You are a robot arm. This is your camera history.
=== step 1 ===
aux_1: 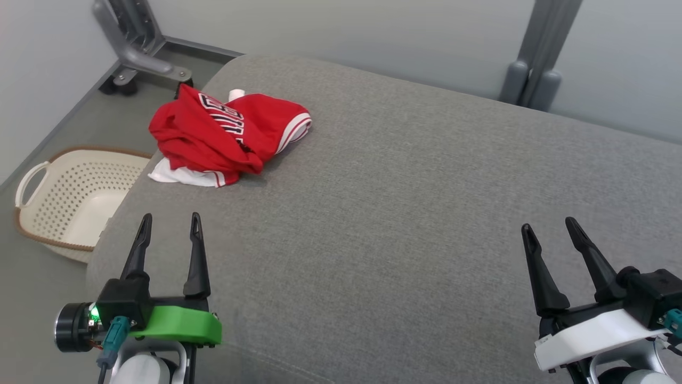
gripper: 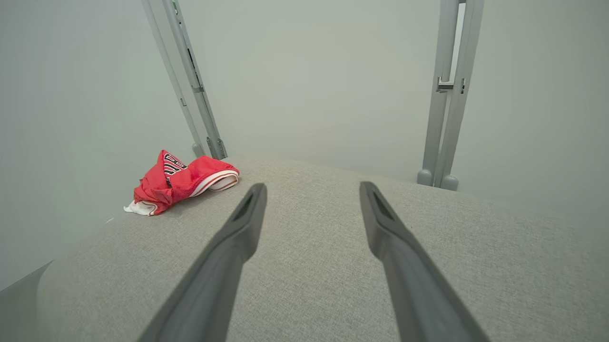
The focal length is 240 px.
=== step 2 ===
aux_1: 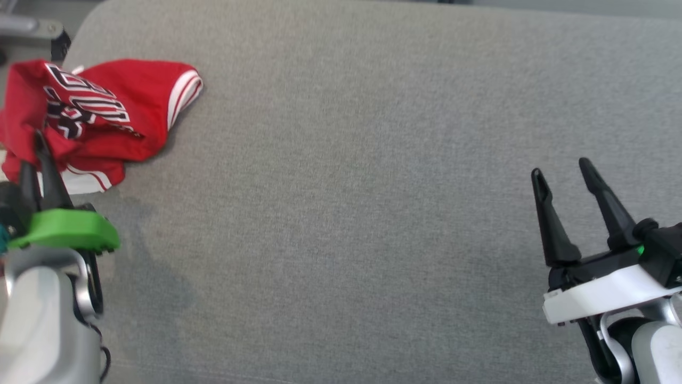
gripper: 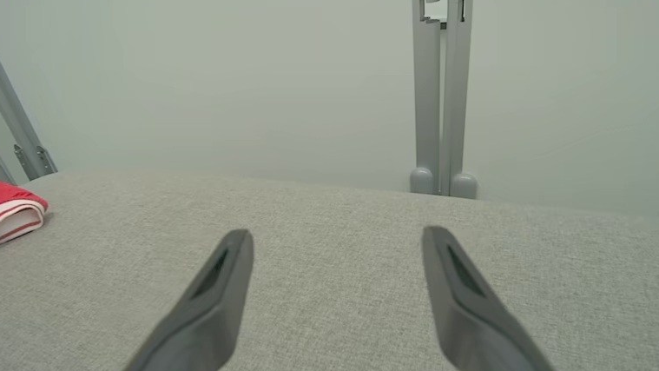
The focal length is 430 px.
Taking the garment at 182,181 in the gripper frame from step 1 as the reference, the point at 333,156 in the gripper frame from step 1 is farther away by 16.5 in.
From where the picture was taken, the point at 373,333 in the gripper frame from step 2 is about 10.3 in away.
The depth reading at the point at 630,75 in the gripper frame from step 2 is 20.8 in.
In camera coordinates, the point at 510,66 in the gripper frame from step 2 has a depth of 22.8 in.
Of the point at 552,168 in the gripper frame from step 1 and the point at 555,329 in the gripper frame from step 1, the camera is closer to the point at 555,329 in the gripper frame from step 1.
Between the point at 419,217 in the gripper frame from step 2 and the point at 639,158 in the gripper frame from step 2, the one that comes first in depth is the point at 419,217 in the gripper frame from step 2.
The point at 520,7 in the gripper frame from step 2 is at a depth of 21.3 in.
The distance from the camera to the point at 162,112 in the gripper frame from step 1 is 39.5 in.
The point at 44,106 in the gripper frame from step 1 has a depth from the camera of 28.1 in.
